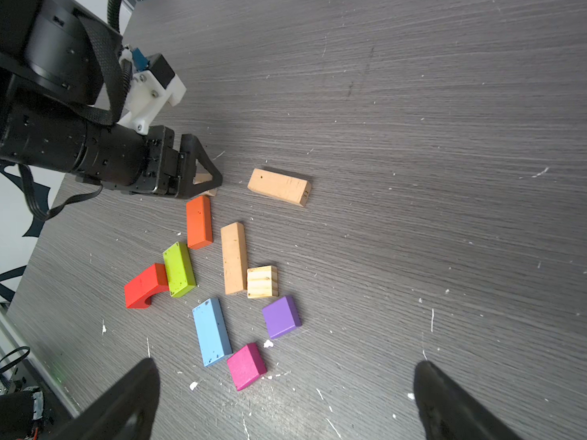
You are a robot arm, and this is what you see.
[request] If the robot turned its wrist camera as little as possible so that the green block at (181, 282) ended up dead centre, would it turn right or left?
[reply] Left.
[request] In the camera image, which way does the gripper travel when it goes straight from the purple cube at (280, 313) over to the red block at (150, 283): right or left?
[reply] Left.
[request] Reading the picture like a line of English text, which of the green block at (181, 282) or the purple cube at (280, 313) would you reach last?
[reply] The purple cube.
